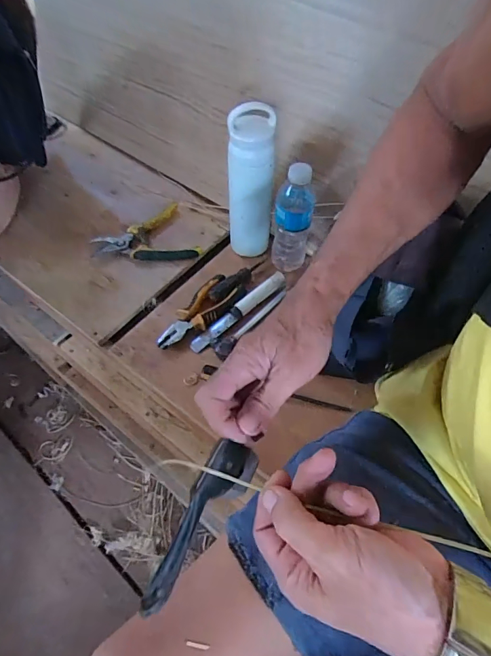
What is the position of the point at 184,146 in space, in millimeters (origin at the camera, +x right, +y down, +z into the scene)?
(-114, -336, 738)

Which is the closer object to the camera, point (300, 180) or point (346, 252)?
point (346, 252)

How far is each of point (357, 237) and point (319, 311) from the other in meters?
0.071

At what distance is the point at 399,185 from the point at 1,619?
856mm

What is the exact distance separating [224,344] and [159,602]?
0.347 meters

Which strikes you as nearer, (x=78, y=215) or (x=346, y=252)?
(x=346, y=252)

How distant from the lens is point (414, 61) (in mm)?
486

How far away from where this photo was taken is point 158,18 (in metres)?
0.684

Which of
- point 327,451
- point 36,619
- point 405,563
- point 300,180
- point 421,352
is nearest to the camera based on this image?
point 405,563

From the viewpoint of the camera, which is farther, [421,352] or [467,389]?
[421,352]

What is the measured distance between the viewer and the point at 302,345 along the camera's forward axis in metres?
0.311

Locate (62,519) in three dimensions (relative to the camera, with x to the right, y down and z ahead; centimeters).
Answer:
(-33.5, 35.0, 72.8)

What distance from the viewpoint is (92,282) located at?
25.57 inches

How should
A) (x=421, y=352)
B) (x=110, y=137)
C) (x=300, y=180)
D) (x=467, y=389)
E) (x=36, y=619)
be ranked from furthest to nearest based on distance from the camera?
(x=110, y=137)
(x=36, y=619)
(x=300, y=180)
(x=421, y=352)
(x=467, y=389)

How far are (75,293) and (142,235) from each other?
155 millimetres

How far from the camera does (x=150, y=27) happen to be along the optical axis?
2.262ft

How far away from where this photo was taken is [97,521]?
2.372ft

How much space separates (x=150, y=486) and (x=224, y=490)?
53.5 cm

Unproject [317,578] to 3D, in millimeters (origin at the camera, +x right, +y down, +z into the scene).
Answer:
(42, 147, 233)

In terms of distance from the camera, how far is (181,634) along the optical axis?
0.991 ft

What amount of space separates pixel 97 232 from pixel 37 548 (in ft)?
1.875

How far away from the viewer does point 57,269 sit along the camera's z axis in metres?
0.671

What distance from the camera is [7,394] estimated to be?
880 millimetres
